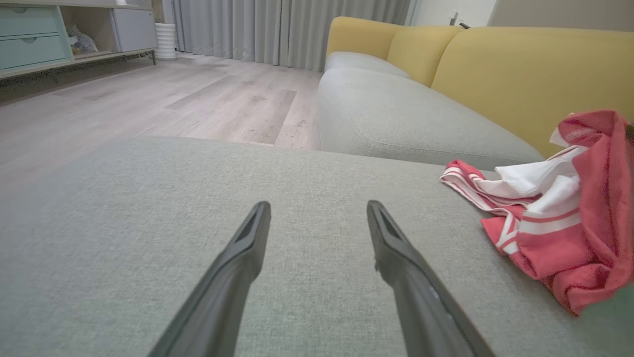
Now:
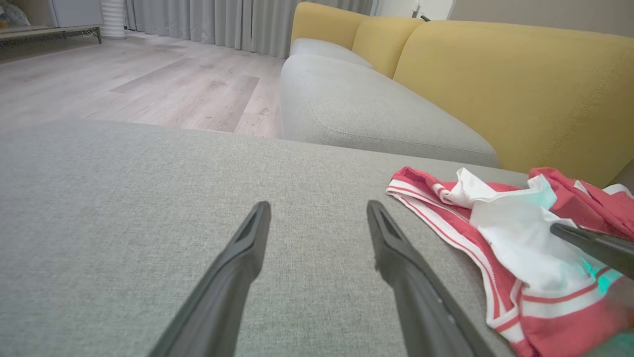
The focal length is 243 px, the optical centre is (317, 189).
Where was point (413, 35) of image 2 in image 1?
[451, 43]
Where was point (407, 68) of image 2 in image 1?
[446, 76]
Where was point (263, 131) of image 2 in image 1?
[301, 142]
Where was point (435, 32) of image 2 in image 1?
[475, 39]
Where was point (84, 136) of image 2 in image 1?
[166, 150]
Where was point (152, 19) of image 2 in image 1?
[199, 41]
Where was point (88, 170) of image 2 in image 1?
[176, 179]
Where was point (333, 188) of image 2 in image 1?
[387, 198]
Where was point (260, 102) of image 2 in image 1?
[297, 114]
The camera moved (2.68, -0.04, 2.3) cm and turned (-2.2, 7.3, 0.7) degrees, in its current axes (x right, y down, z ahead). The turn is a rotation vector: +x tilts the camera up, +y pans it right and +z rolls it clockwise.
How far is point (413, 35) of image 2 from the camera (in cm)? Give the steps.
Same point in image 1: (451, 43)
Lens distortion: small
Without the rotation = (451, 43) rotated by (2.2, -7.3, -0.7) degrees = (414, 38)
Disparity in y = 38 - 35 = 3 px, too small to triangulate
Depth ≈ 132.2 cm
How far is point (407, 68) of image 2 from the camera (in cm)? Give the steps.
Same point in image 1: (446, 76)
Lens distortion: small
Without the rotation = (446, 76) rotated by (2.2, -7.3, -0.7) degrees = (409, 70)
Disparity in x = 409 - 407 = 2 px, too small to triangulate
Depth ≈ 134.1 cm
